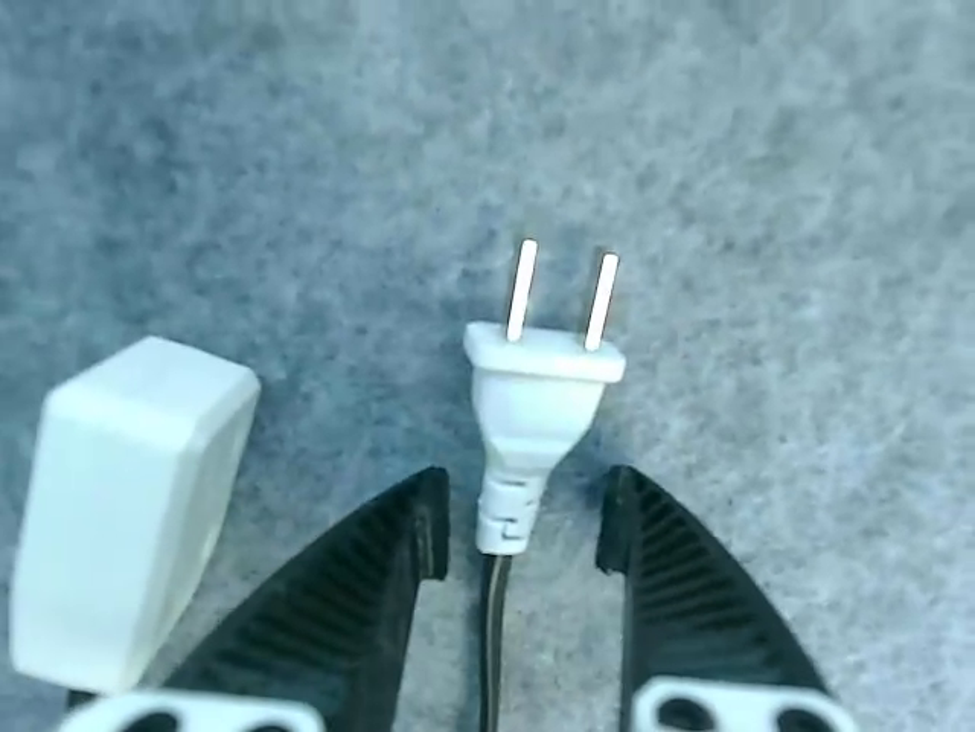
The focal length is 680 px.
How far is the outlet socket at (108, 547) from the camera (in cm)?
9.8
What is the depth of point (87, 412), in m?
0.088
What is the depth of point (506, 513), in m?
0.113
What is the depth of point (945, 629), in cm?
12.3
